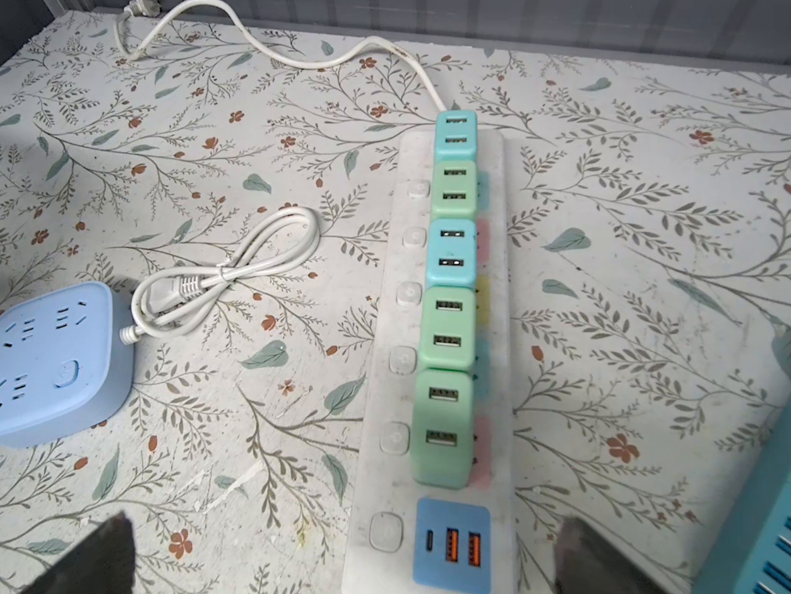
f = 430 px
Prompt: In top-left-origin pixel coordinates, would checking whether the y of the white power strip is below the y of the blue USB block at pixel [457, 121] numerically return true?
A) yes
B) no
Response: B)

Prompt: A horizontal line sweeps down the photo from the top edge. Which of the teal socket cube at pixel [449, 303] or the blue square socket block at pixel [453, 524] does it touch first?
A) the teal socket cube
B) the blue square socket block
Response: A)

